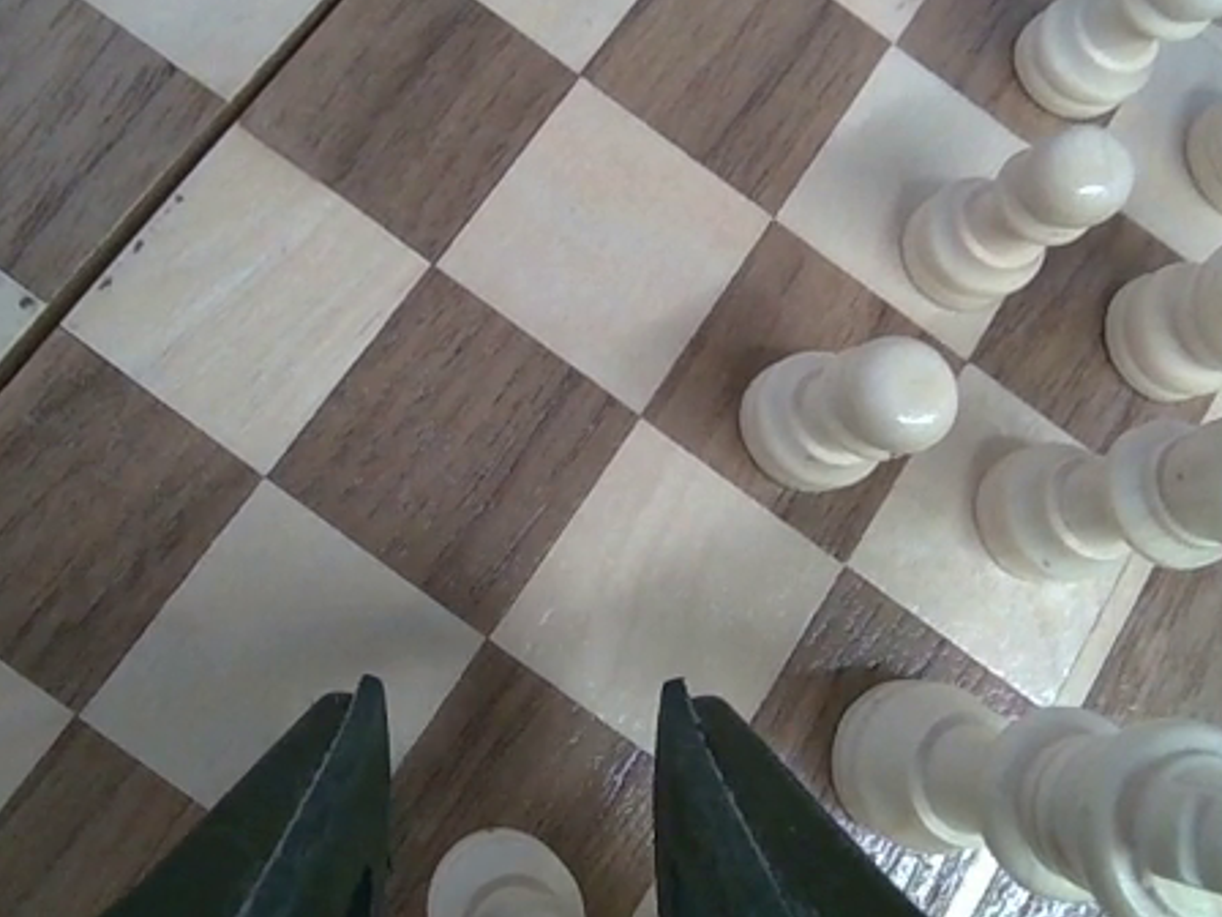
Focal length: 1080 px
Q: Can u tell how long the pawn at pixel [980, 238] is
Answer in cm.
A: 2.8 centimetres.
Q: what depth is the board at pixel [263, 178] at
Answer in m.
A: 0.123 metres.
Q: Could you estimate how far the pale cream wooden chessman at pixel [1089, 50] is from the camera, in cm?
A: 13.2 centimetres.
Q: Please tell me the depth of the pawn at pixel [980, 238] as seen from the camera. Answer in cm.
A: 12.3 centimetres.
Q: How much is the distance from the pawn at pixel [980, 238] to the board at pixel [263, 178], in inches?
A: 3.3 inches.
